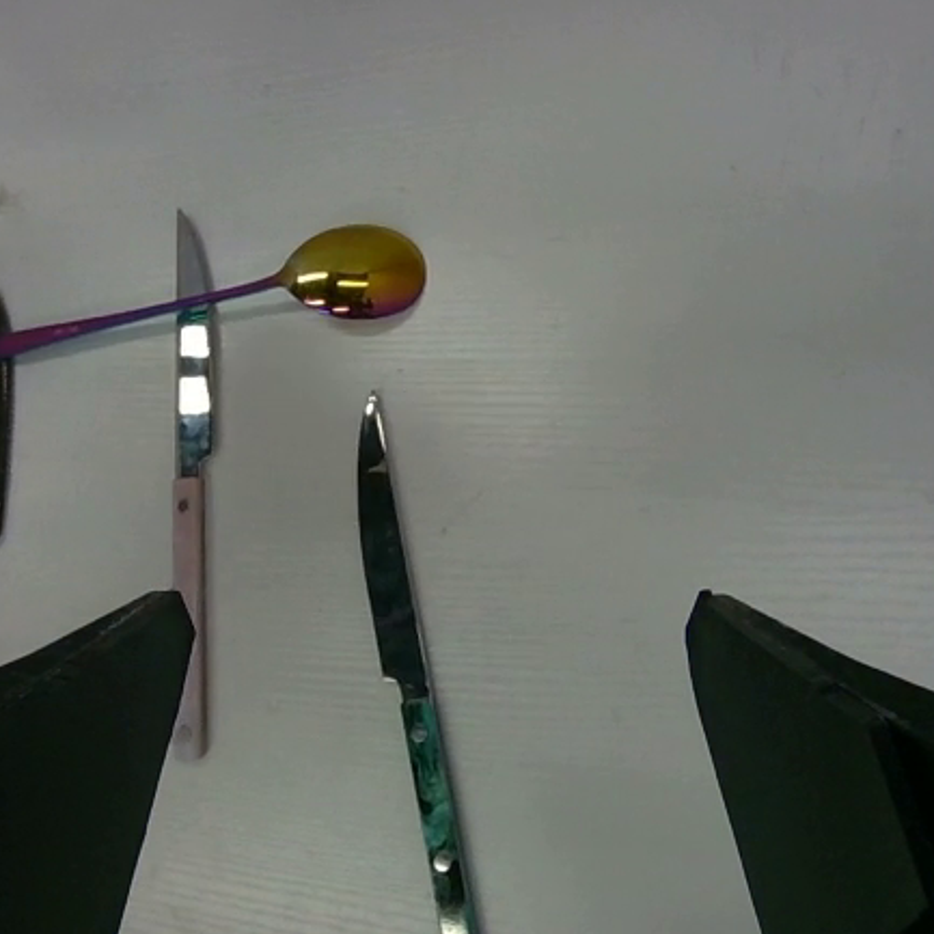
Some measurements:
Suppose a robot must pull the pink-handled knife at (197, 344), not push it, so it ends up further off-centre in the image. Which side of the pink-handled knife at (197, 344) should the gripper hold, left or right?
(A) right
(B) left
B
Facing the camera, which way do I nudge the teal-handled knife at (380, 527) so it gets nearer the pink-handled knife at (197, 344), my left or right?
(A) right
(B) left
A
